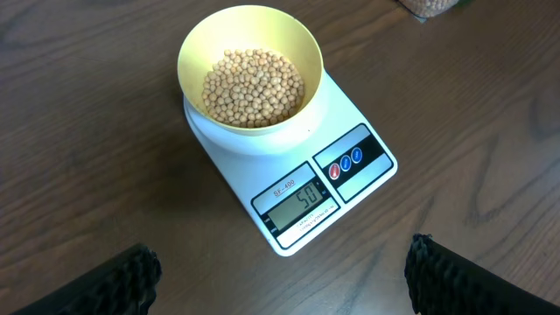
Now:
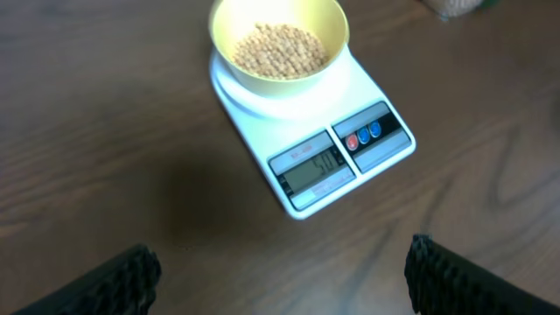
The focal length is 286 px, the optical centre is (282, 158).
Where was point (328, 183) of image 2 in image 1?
[313, 216]
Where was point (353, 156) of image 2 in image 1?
[336, 185]
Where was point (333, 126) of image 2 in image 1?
[314, 156]
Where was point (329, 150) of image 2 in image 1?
[311, 182]
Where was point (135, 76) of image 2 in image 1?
[103, 114]
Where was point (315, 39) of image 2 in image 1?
[289, 65]
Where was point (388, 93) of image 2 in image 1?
[367, 111]
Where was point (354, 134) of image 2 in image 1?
[336, 162]
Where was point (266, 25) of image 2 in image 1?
[236, 52]
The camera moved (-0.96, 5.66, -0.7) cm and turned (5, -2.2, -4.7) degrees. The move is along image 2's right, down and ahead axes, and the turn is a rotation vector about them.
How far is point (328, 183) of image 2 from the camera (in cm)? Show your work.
In image 1: (313, 216)
Lens distortion: small
With the camera's turn undone = (313, 216) rotated by (-5, 2.2, 4.7) degrees = (319, 246)
Shift in y = 246 - 183 = 63 px
Pixels from centre = 246 - 158 = 88 px
Depth = (focal length · move down - pixels from centre · move ahead) / shift = (286 · 5.66 - 88 · (-0.7)) / 63 = (1618.76 - (-61.6)) / 63 = 1680.36 / 63 = 26.7 cm
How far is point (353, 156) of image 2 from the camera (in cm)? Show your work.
In image 1: (336, 185)
Lens distortion: small
With the camera's turn undone = (336, 185) rotated by (-5, 2.2, 4.7) degrees = (345, 216)
Shift in y = 216 - 156 = 60 px
Pixels from centre = 216 - 158 = 58 px
Depth = (focal length · move down - pixels from centre · move ahead) / shift = (286 · 5.66 - 58 · (-0.7)) / 60 = (1618.76 - (-40.6)) / 60 = 1659.36 / 60 = 27.7 cm
